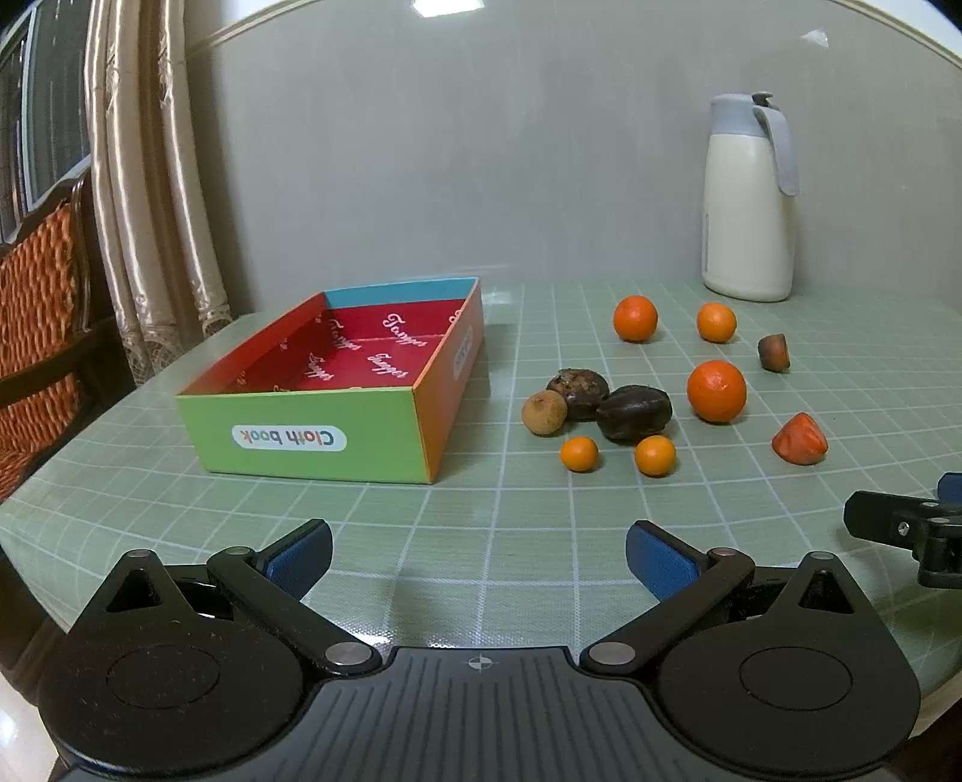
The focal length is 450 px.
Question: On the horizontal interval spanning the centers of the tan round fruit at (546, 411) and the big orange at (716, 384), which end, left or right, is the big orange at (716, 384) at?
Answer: right

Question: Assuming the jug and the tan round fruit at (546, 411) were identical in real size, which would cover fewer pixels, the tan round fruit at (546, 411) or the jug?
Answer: the jug

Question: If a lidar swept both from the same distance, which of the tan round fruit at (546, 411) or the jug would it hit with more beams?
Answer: the jug

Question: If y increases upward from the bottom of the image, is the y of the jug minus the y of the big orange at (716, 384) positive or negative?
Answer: positive

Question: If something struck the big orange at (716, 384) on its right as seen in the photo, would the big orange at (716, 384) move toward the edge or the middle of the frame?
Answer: the middle

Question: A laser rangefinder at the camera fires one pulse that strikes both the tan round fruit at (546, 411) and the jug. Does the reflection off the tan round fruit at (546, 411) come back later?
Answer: no

